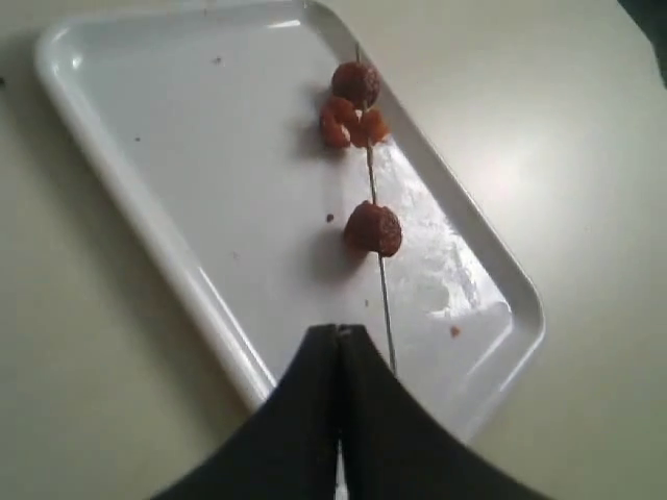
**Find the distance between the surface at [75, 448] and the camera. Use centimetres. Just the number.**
17.0

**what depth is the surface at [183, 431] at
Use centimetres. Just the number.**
18.8

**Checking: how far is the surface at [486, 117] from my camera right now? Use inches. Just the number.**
15.4

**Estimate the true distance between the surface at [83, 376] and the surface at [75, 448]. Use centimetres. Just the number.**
2.3

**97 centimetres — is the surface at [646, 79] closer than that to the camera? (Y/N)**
Y.

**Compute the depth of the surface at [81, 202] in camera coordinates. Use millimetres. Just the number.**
205

